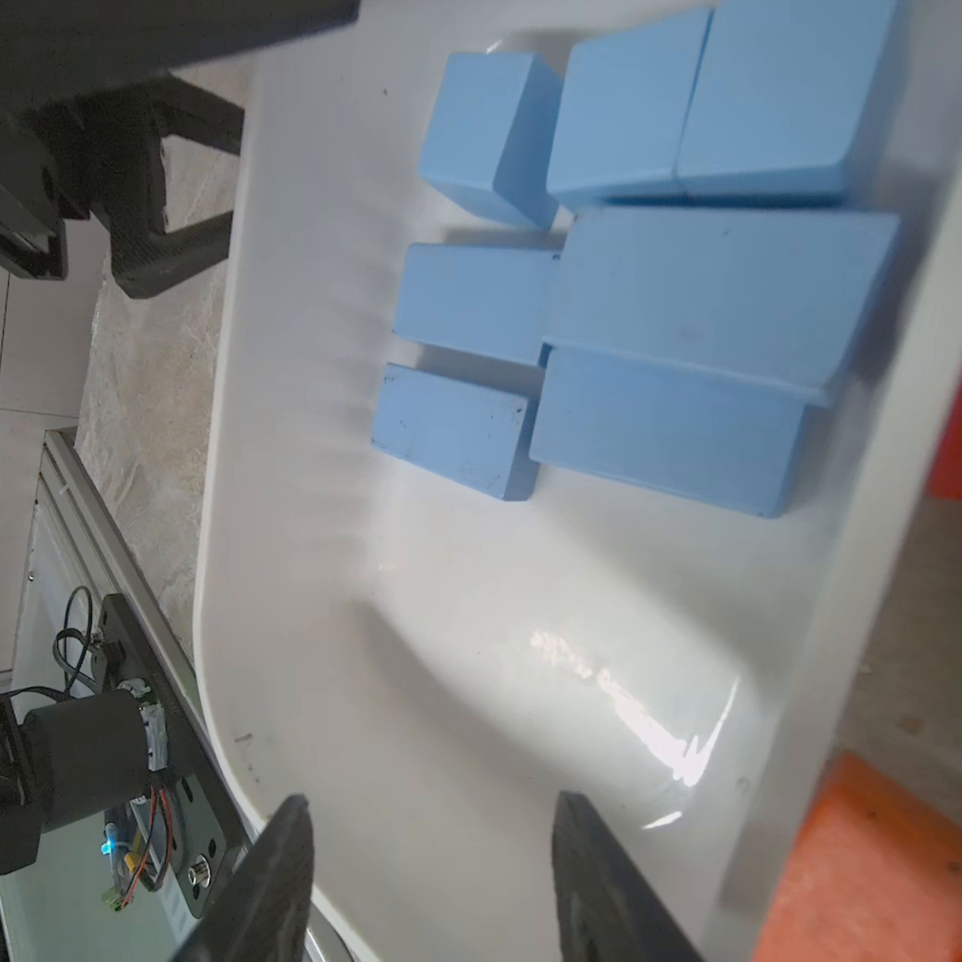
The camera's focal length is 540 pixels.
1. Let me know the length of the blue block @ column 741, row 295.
Probably 2.5 inches.
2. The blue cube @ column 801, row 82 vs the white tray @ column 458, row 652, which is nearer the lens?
Closer: the blue cube
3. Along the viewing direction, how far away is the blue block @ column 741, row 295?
It's roughly 4.2 inches from the lens.
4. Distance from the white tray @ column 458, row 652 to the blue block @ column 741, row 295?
Close to 5.1 inches.
